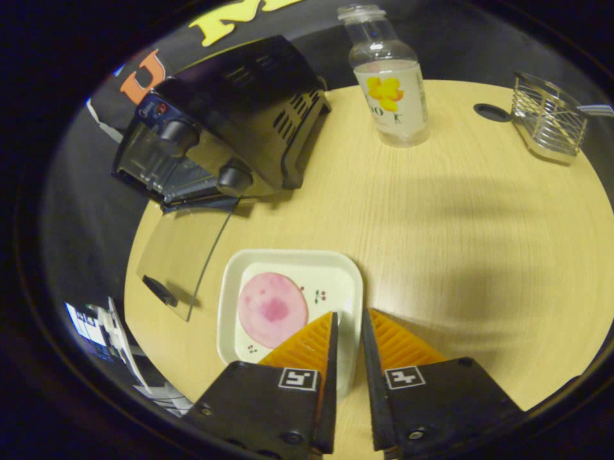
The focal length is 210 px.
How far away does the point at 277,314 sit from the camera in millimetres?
152

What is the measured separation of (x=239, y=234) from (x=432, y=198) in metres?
0.196

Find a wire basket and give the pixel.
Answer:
[549, 118]

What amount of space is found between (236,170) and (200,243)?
15.6 centimetres

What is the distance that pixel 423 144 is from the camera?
0.162 m

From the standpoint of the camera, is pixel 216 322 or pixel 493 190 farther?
pixel 216 322

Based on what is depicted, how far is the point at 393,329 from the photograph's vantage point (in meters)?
0.096

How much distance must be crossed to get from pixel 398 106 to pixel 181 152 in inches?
7.46

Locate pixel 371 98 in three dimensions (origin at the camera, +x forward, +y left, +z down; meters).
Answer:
(0.135, -0.048, -0.131)

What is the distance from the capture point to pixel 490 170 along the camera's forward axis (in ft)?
0.383

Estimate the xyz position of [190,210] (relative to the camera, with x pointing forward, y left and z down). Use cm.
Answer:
(32.5, 21.4, -4.0)

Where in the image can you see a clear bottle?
(389, 95)

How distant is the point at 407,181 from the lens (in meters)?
0.153

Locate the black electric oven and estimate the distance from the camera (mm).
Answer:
(222, 147), 137 mm

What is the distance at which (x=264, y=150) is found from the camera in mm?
158

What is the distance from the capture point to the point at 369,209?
15.9 cm

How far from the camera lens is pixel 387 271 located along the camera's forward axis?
130mm

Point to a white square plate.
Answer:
(292, 259)

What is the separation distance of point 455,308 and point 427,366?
0.209 ft

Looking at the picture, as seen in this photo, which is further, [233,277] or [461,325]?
[233,277]

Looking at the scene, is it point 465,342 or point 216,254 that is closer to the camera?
point 465,342
